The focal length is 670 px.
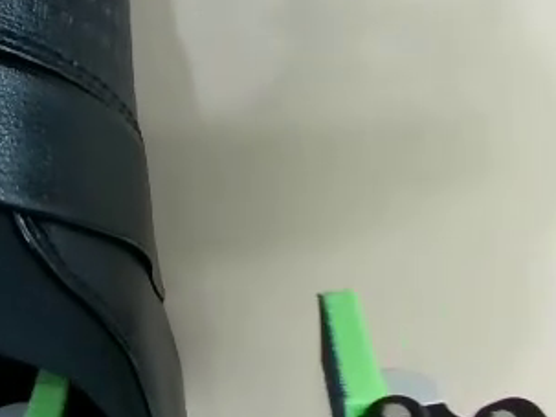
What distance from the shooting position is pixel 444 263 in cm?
20.0

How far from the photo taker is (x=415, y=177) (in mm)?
188

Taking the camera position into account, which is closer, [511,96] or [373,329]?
[511,96]

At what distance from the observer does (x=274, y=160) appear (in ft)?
0.597

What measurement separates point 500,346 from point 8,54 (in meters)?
0.182

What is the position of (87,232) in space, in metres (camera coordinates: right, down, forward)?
(-0.030, 0.004, 0.102)

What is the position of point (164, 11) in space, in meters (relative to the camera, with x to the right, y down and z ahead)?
(-0.029, -0.050, 0.164)

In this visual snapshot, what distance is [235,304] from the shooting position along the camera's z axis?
0.649ft

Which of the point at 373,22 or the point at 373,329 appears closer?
the point at 373,22

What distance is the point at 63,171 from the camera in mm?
99

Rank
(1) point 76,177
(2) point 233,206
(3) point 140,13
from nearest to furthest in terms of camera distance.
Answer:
1. (1) point 76,177
2. (3) point 140,13
3. (2) point 233,206

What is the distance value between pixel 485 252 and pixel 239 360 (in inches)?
3.28

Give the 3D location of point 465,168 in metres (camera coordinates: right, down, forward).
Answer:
(0.055, -0.011, 0.189)

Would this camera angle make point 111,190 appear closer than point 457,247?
Yes

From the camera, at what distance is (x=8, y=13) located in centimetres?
9.7

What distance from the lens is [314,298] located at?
0.200 meters

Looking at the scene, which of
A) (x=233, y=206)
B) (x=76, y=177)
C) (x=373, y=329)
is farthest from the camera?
(x=373, y=329)

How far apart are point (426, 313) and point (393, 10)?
0.094m

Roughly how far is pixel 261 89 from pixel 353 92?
0.98 inches

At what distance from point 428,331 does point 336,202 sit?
5.6 cm

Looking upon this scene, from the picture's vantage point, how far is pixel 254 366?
0.207 m

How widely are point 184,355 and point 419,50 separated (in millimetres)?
114

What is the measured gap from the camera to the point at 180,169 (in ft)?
0.592
